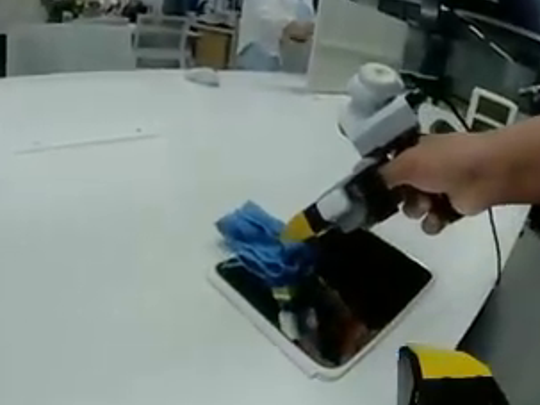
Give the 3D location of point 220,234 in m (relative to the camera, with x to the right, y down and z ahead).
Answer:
(-0.059, 0.038, 0.447)

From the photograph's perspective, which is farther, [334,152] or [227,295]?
[334,152]

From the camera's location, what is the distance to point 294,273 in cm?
38.3

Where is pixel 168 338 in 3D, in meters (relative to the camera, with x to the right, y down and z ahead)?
(-0.081, 0.114, 0.295)

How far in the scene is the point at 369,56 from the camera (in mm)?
1523

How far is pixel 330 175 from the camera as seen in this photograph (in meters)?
0.679

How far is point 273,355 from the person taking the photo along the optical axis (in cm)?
30.2

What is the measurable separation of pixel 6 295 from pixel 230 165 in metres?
0.429

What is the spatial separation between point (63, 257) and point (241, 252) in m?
0.190

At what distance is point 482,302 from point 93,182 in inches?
22.05

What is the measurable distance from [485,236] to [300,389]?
482mm

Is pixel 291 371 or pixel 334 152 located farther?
pixel 334 152

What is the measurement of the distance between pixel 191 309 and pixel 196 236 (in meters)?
0.120

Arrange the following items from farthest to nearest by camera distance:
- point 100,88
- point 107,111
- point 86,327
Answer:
1. point 100,88
2. point 107,111
3. point 86,327

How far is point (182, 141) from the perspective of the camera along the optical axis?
705mm

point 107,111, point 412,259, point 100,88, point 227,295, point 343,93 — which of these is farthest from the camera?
point 343,93

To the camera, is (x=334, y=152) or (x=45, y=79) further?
(x=45, y=79)

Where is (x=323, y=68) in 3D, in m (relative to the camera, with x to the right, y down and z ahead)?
(0.216, -0.489, 1.346)

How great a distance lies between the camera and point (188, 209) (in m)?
0.486

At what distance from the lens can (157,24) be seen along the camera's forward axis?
120.31 inches

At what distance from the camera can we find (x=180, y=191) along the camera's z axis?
20.71 inches

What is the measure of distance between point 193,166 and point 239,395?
41.6 centimetres

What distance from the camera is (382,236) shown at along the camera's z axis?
1.684 feet
